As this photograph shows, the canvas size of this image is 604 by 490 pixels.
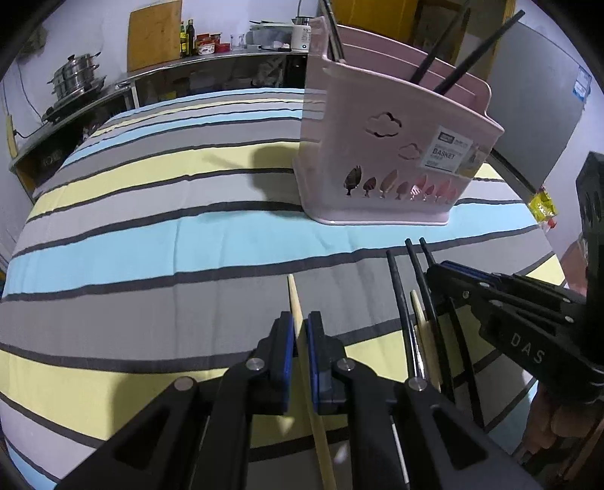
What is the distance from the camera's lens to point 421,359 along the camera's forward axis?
116 mm

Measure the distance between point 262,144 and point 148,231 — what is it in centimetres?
14.5

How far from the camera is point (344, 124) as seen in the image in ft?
0.357

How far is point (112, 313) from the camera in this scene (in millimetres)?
107

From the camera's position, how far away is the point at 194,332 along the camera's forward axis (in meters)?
0.112

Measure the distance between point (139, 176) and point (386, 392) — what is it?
0.812 ft

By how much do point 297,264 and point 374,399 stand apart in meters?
0.095

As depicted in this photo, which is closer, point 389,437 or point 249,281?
point 389,437

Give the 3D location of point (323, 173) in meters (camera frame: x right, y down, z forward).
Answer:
(0.016, -0.054, 0.141)

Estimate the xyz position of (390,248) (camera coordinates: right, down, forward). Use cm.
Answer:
(6.7, -0.8, 16.0)

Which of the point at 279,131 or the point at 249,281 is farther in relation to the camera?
the point at 279,131

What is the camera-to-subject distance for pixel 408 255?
0.521 feet

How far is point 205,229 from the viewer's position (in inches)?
5.87

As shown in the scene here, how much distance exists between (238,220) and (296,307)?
7.4cm

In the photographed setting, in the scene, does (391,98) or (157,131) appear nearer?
(391,98)

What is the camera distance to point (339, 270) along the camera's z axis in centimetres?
14.5

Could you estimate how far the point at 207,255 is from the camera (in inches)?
5.44
